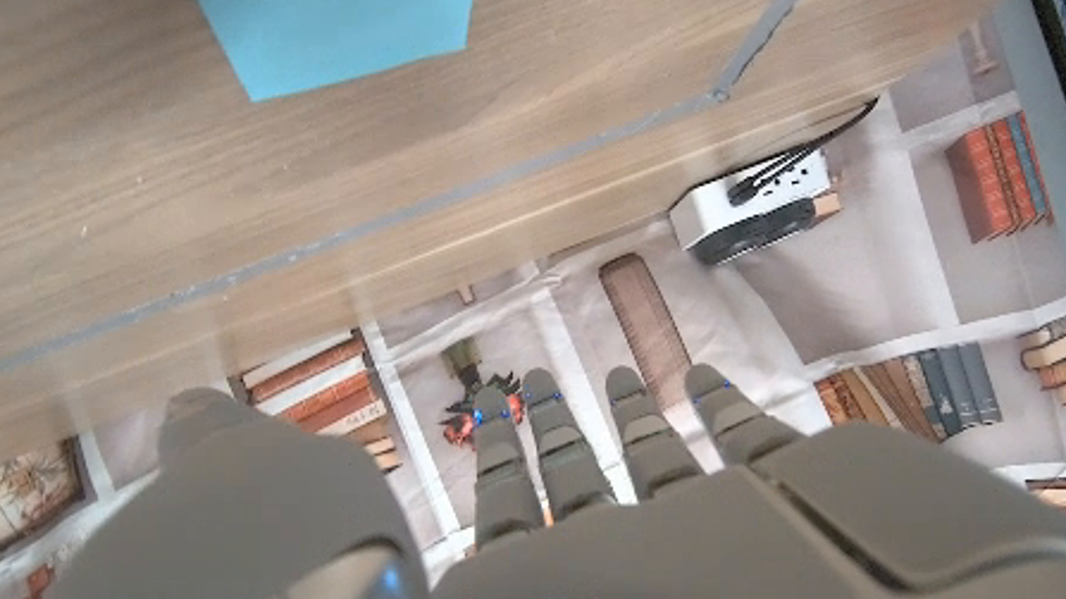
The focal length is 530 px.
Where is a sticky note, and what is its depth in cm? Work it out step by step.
Location: (332, 1)
Edge pixels: (206, 16), (468, 16)
Size in the image = 468 - 206 = 262 px
Actual size ≈ 7.9 cm
Depth = focal length · actual size / size in the image = 530 · 7.9 / 262 = 16.0 cm
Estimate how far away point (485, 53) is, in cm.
20.3
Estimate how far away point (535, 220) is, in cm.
44.1
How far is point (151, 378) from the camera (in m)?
0.468
